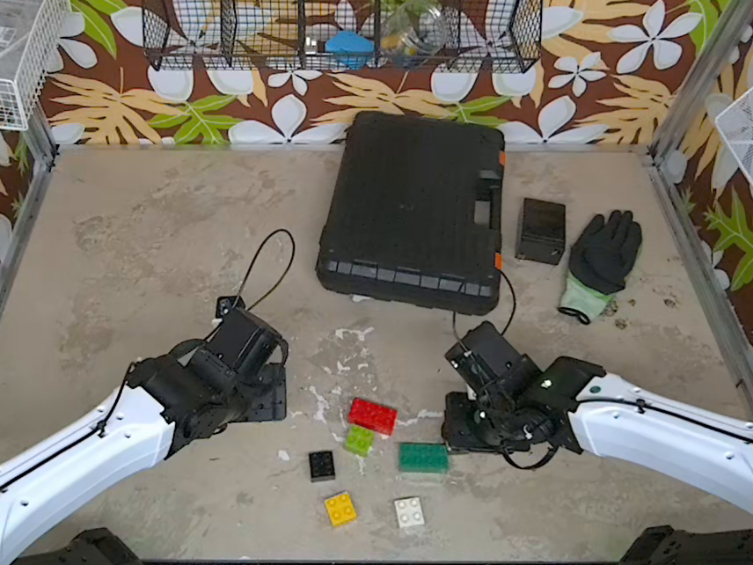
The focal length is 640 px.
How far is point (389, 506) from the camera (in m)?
0.826
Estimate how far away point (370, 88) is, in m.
1.163
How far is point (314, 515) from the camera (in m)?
0.825
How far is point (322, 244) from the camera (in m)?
1.017
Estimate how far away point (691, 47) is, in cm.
108.8
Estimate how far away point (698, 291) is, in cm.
106.6
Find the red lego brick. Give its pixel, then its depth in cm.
(375, 417), 88.4 cm
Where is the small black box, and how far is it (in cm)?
(543, 240), 104.7 cm
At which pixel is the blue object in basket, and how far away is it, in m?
(350, 47), 0.962 m
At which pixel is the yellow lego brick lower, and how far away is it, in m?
(340, 507), 0.814 m
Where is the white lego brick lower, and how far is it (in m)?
(409, 517), 0.804 m
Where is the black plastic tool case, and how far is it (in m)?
(413, 216), 1.030 m
